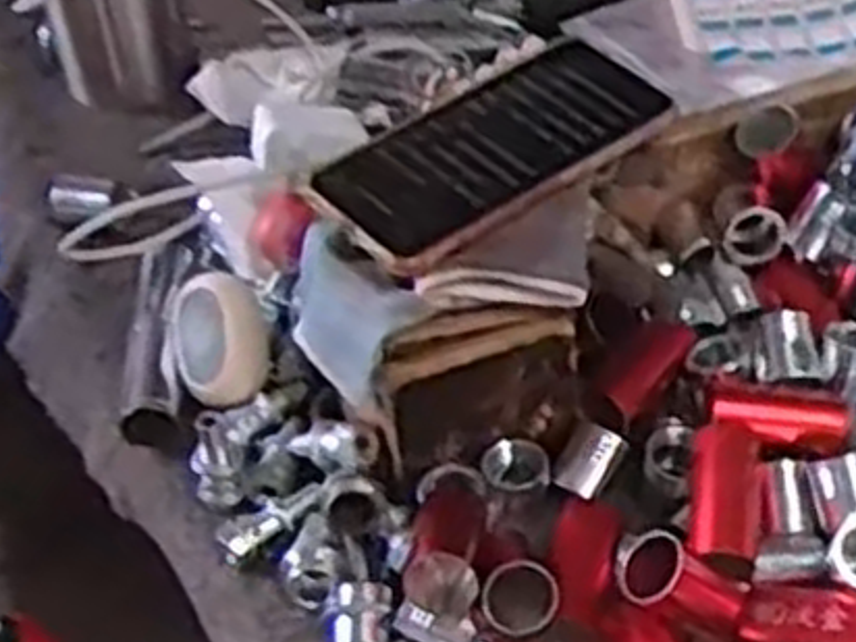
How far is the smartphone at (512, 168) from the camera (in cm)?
61.4
